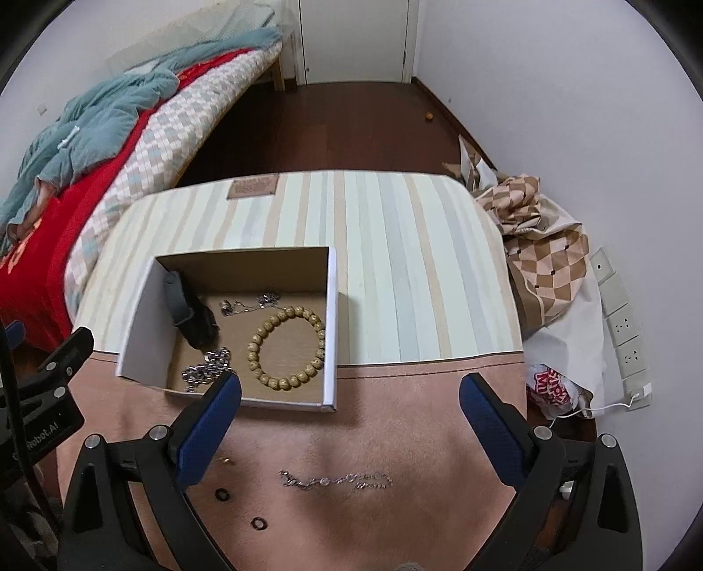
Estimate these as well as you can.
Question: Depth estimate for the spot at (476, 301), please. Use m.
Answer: 0.267 metres

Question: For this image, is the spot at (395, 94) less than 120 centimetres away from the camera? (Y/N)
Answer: N

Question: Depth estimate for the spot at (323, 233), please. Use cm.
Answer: 30.9 centimetres

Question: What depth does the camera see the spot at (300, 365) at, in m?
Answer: 0.236 metres

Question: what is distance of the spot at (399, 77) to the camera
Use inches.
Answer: 66.2 inches

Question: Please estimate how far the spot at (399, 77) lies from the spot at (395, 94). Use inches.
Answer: 15.1 inches

